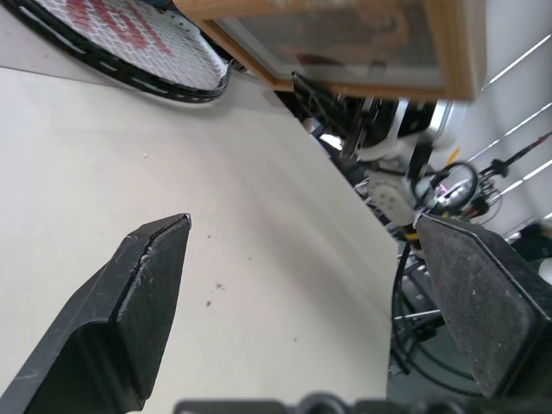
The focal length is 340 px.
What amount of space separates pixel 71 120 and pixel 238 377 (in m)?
0.208

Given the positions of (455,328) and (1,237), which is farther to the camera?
(1,237)

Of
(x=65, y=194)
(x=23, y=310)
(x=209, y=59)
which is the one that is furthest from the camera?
(x=209, y=59)

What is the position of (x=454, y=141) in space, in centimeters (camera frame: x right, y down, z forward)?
(14.3, -5.4, 27.1)

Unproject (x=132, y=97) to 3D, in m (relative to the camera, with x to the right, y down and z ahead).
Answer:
(-0.129, -0.100, 0.304)

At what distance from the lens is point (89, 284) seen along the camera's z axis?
0.215 ft

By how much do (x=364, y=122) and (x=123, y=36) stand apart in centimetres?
24.6

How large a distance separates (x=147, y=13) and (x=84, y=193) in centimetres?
30.4

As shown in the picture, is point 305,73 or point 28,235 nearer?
point 28,235

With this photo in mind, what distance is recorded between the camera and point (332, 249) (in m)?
0.415

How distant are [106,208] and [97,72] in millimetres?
145

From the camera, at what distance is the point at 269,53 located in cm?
28.5

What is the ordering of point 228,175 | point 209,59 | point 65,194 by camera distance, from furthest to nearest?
1. point 209,59
2. point 228,175
3. point 65,194

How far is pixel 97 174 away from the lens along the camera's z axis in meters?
0.225

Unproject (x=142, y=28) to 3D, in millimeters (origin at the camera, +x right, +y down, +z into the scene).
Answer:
(-146, -197, 368)

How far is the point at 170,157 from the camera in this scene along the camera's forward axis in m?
0.291

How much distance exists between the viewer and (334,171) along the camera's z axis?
623 millimetres

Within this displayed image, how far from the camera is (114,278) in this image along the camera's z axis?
66 mm

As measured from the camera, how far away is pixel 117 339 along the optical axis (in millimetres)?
60

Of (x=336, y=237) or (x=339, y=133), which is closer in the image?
(x=339, y=133)

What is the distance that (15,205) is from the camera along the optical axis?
0.568 feet

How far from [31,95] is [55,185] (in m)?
0.077

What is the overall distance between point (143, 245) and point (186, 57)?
0.381 meters
